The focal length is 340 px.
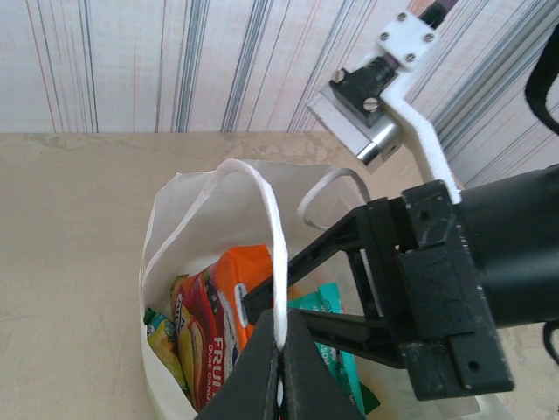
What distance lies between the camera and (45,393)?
316mm

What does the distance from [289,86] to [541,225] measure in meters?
0.521

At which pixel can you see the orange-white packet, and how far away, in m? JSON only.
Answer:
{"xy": [244, 271], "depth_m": 0.183}

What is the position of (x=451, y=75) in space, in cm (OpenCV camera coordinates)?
(37.0, -27.8, 71.2)

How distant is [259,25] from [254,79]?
0.285ft

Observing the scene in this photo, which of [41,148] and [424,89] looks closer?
[41,148]

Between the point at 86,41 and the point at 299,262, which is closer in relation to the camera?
the point at 299,262

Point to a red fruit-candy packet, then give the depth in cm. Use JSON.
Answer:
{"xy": [205, 341], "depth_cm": 21.3}

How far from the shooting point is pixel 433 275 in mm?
101

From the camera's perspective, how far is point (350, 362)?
237 mm

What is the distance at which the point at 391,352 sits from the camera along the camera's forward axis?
4.82 inches

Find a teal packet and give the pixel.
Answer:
(334,353)

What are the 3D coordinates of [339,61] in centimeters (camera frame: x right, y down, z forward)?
(10.8, -24.9, 57.9)

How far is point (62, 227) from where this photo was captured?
415mm

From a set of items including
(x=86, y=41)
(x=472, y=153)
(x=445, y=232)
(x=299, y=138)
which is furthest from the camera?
(x=472, y=153)

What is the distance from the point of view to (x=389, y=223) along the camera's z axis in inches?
4.57

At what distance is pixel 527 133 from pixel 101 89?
2.611 ft

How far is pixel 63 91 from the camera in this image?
451 millimetres

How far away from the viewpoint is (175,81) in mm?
499

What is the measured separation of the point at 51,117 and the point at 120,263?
239 mm
